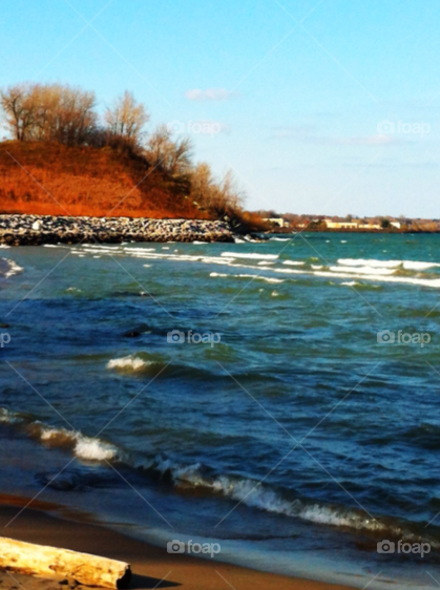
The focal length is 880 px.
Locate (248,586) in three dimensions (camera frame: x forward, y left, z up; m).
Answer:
(6.20, -0.19, -2.03)

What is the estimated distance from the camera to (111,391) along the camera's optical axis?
13119 millimetres

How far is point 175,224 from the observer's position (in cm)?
7323

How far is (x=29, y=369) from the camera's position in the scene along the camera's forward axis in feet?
48.0

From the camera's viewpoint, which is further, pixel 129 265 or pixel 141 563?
pixel 129 265

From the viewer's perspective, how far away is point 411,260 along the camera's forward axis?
56551mm

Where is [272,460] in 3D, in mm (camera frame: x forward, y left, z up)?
(9690, -563, -1800)

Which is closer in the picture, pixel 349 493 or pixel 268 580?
pixel 268 580

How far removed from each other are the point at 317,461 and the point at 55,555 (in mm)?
4486

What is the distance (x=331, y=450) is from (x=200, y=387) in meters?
3.74

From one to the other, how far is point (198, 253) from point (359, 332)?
110 ft

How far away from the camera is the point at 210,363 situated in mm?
15435

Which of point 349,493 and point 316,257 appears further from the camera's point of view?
point 316,257

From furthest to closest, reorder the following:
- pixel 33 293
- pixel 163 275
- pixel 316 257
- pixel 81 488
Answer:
pixel 316 257, pixel 163 275, pixel 33 293, pixel 81 488

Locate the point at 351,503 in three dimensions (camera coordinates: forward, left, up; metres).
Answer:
(8.50, -1.24, -1.98)

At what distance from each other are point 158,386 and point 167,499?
5.02 meters

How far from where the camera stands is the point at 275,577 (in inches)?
255

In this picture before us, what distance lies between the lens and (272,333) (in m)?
19.7

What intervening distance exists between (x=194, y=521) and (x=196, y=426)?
10.6 ft

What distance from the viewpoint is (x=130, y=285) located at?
3001cm

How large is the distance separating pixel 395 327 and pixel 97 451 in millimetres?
13123

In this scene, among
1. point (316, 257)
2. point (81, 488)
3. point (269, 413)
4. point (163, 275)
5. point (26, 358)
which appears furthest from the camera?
point (316, 257)

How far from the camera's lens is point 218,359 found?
15.9 m
